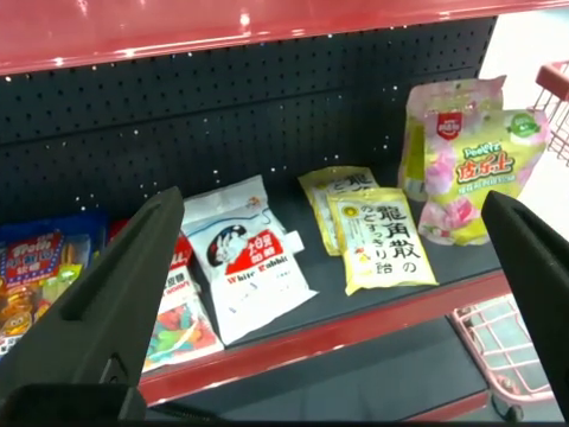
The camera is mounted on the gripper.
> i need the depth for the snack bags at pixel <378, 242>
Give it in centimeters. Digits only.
56.9
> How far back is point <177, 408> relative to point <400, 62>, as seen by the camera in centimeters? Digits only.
18.7
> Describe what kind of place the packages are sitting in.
A dark store shelf with red edges
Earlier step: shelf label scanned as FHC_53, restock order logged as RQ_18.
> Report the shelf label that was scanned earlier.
FHC_53
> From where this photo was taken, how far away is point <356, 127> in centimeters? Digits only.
67.6
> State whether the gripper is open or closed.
Open
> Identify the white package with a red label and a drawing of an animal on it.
It is a bag of White Rabbit candy.
